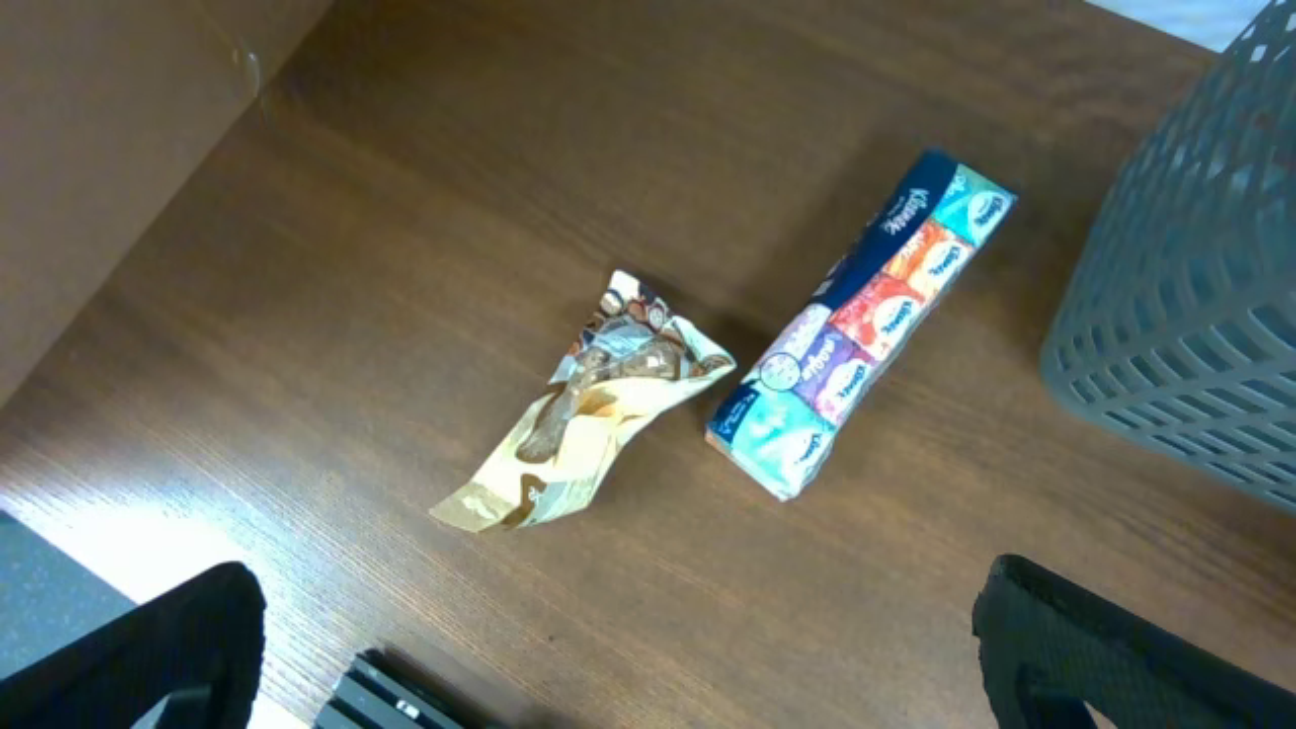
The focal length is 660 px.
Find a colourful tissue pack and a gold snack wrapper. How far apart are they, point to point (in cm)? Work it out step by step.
Colourful tissue pack: at (784, 412), depth ≈ 41.9 cm
Gold snack wrapper: at (640, 363), depth ≈ 43.9 cm
Difference across the image ≈ 9.7 cm
Depth difference = 43.9 - 41.9 = 2.0 cm
Straight-line distance = √(difference across the image² + depth difference²) = √(9.7² + 2.0²) = 9.9 cm
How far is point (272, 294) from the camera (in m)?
0.521
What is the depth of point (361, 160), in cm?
55.1
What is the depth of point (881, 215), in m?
0.465
